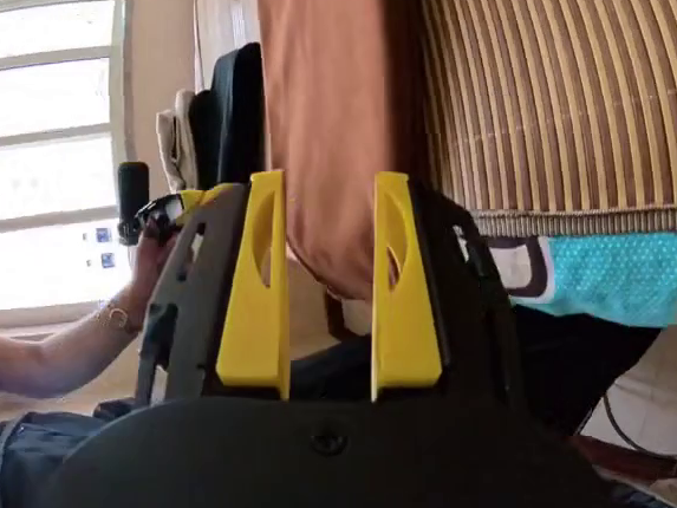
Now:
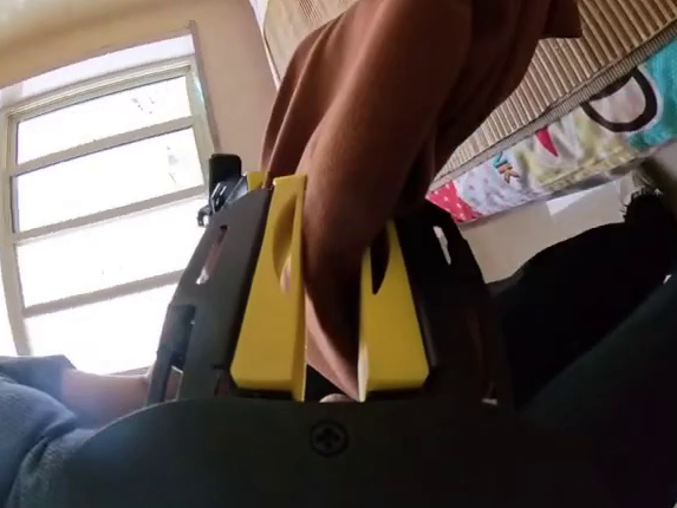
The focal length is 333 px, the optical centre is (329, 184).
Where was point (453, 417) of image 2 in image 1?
on the gripper
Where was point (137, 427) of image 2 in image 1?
on the gripper
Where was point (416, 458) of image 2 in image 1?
on the gripper
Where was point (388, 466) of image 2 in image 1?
on the gripper
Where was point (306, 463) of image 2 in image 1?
on the gripper
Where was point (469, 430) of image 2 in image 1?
on the gripper
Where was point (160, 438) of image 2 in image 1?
on the gripper
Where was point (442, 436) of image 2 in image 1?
on the gripper
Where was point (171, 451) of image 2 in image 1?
on the gripper
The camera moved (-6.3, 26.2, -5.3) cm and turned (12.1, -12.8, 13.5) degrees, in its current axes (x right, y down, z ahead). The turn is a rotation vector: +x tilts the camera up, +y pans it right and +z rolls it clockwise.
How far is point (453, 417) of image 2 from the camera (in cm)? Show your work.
Same point in image 1: it moves with the camera, so can't triangulate
Estimated depth ≈ 4.6 cm
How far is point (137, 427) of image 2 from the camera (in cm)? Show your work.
Same point in image 1: it moves with the camera, so can't triangulate
Estimated depth ≈ 4.3 cm
